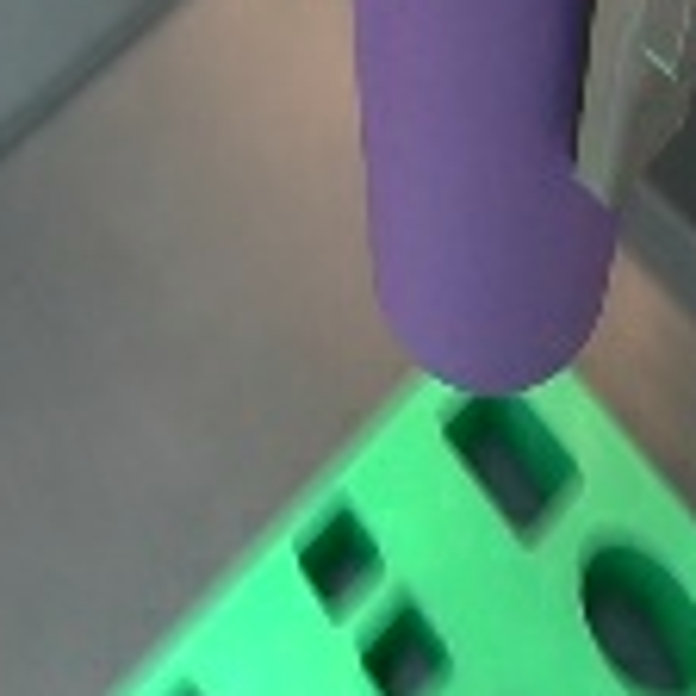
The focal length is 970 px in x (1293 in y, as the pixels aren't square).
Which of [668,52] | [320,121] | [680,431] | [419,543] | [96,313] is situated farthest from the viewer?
[320,121]

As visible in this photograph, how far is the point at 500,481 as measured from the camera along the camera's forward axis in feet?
1.468

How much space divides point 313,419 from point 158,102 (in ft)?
0.575

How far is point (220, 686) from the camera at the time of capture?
1.246 ft

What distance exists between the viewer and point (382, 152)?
0.160 meters

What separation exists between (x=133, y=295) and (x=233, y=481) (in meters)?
0.096

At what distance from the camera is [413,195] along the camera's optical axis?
0.158m

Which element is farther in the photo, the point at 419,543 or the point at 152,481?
the point at 152,481

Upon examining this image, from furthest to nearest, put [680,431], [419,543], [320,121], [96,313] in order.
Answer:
[320,121] > [96,313] > [680,431] > [419,543]

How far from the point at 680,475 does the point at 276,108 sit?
26.1 cm

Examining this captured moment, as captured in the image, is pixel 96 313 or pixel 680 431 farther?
pixel 96 313

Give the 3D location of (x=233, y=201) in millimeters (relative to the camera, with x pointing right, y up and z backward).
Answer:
(-61, 59, -522)

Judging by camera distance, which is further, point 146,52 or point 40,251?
point 146,52

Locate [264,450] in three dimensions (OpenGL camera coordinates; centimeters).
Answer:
(-3.9, -3.5, -46.9)

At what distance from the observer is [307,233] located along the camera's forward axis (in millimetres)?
511

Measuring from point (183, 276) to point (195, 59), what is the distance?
0.361 ft

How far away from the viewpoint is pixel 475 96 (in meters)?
0.135

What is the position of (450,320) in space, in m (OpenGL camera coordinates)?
(0.019, 0.004, -0.175)

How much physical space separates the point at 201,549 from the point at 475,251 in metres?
0.317

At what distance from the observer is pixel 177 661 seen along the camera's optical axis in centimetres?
38.4

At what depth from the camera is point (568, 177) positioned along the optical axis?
0.147 meters

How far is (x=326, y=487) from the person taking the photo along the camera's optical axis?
1.327 ft

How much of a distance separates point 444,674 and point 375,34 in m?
0.275
